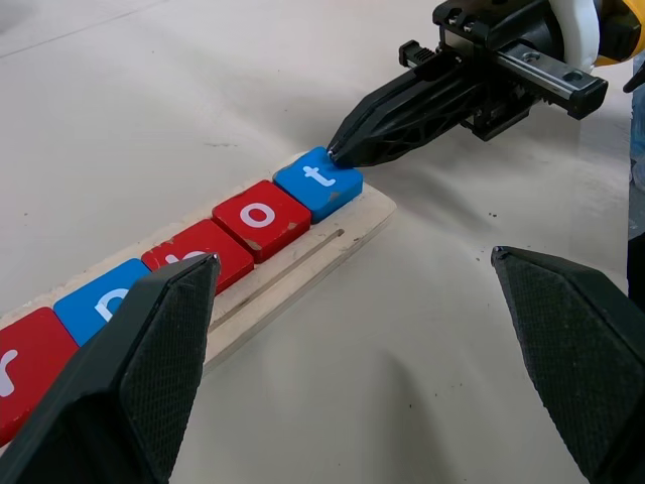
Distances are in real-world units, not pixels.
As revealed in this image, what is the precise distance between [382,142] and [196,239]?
9.1cm

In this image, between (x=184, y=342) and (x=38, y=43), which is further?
(x=38, y=43)

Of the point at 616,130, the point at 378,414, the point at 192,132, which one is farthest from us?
the point at 616,130

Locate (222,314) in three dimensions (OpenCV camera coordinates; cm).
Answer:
(-3.6, 2.6, 13.9)

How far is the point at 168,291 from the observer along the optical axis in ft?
0.249

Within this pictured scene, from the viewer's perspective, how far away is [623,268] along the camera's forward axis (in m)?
0.178

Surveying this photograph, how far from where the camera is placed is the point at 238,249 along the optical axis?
153 mm

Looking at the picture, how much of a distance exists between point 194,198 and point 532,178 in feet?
0.587

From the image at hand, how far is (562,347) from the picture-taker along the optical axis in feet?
0.246

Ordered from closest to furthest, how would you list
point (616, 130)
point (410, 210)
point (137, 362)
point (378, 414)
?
point (137, 362), point (378, 414), point (410, 210), point (616, 130)

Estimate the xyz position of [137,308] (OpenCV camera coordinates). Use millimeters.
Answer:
(-34, 12, 71)

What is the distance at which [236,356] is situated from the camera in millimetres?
135

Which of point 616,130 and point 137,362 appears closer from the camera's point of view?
point 137,362

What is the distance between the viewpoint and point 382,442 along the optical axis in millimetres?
120

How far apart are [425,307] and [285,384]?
61mm

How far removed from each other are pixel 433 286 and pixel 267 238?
0.070m

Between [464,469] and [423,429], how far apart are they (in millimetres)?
15

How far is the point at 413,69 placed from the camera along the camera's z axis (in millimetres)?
186

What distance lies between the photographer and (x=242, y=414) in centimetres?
12.2

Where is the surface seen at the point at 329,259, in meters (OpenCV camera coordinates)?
(0.001, 0.008, 0.165)

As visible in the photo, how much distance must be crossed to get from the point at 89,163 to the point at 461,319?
191 millimetres

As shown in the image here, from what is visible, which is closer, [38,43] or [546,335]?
[546,335]

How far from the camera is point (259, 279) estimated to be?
0.498ft
